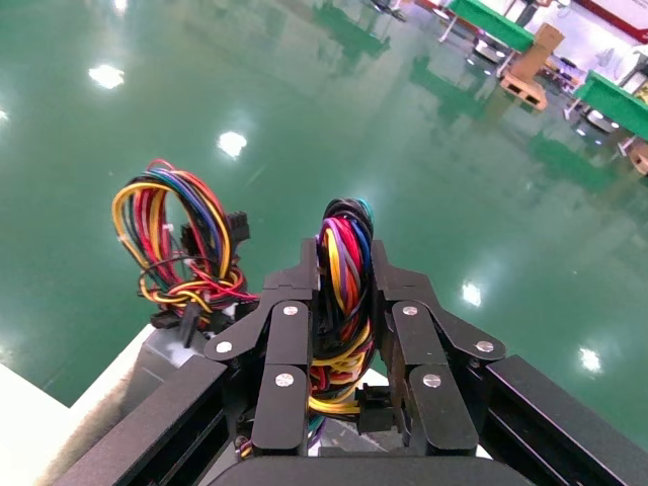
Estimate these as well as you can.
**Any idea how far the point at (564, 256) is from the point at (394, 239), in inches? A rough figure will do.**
51 in

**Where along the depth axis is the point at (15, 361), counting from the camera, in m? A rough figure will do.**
1.05 m

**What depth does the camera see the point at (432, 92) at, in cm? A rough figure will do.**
365 cm

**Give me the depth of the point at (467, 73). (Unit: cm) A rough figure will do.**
437 cm

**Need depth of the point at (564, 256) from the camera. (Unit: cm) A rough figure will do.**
276 cm

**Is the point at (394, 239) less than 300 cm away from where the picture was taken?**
yep

